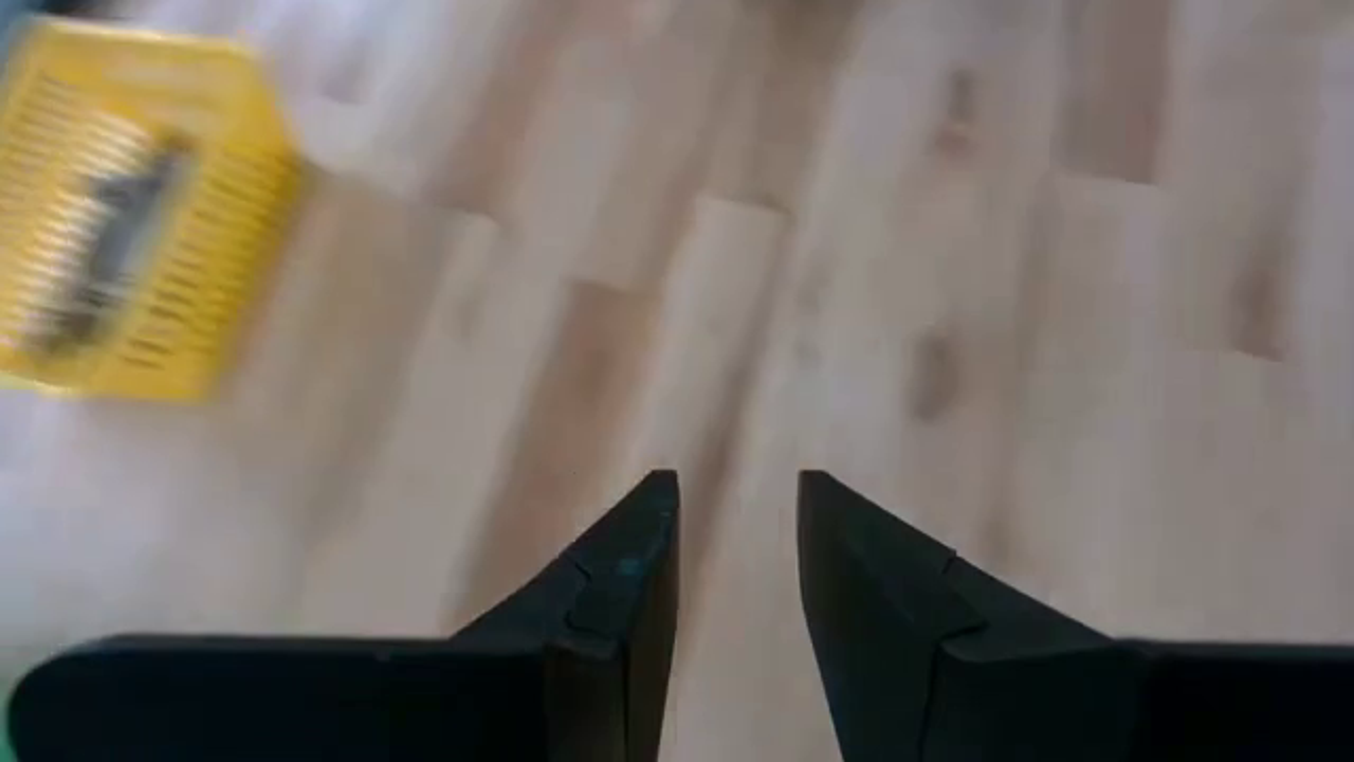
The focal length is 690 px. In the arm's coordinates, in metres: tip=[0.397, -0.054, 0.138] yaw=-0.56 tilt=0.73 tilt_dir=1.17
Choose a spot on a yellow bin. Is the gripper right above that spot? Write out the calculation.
Yellow bin: pixel (153, 168)
Going straight down, the gripper lands at: (769, 586)
Offset right in the picture ≈ -0.280 m
Offset up in the picture ≈ 0.192 m
Picture right, in the arm's axes = (cos(yaw), sin(yaw)) = (cos(-0.56), sin(-0.56)) = (0.847, -0.531)
Picture up, in the arm's axes = (-sin(yaw), cos(yaw)) = (0.531, 0.847)
Move = offset right * picture right + offset up * picture up = -0.280 * (0.847, -0.531) + 0.192 * (0.531, 0.847) = (-0.135, 0.311) m
New position = tip + move = (0.397, -0.054) + (-0.135, 0.311) = (0.262, 0.257) m
Distance to move = sqrt((-0.135)^2 + 0.311^2) = 0.339 m
Lined up (within 0.02 m)? 0.339 >= 0.02, so no
